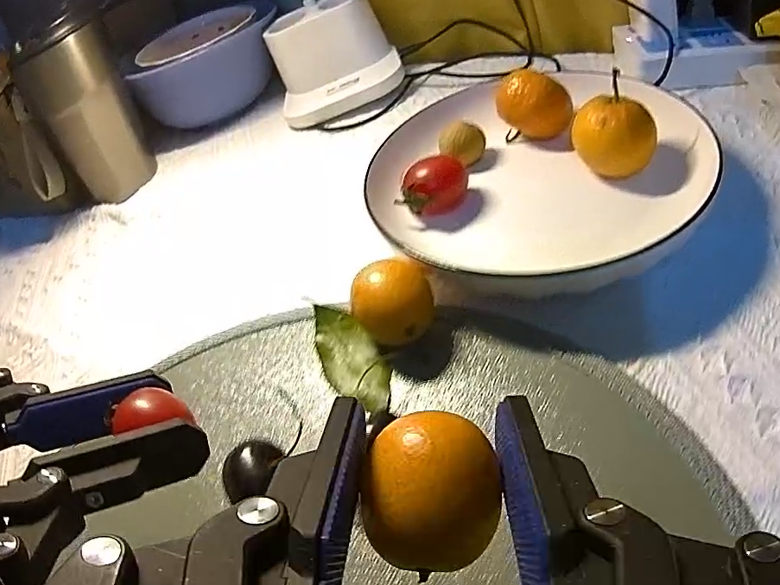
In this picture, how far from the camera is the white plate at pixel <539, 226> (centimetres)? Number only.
24.6
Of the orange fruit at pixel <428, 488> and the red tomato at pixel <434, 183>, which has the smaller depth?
orange fruit
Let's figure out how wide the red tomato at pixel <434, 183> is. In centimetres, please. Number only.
3.2
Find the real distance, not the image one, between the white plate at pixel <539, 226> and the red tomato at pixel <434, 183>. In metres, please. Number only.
0.055
